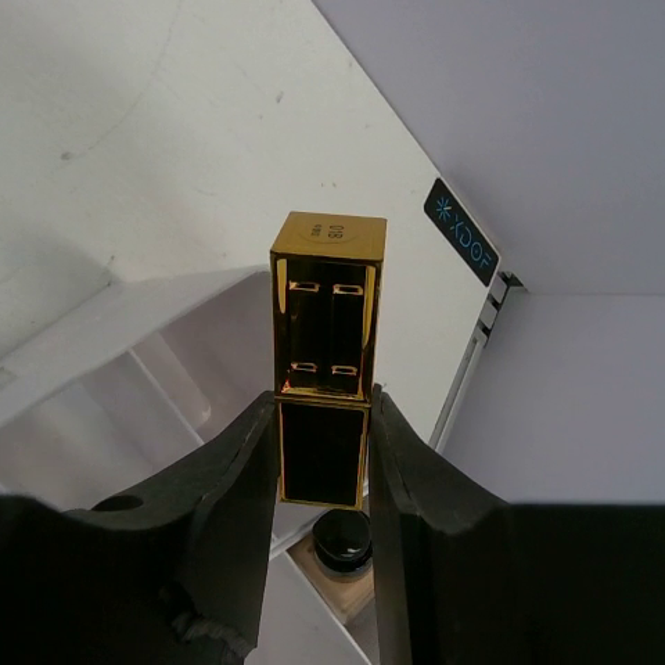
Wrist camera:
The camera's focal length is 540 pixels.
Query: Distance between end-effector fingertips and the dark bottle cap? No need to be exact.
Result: approximately 6 cm
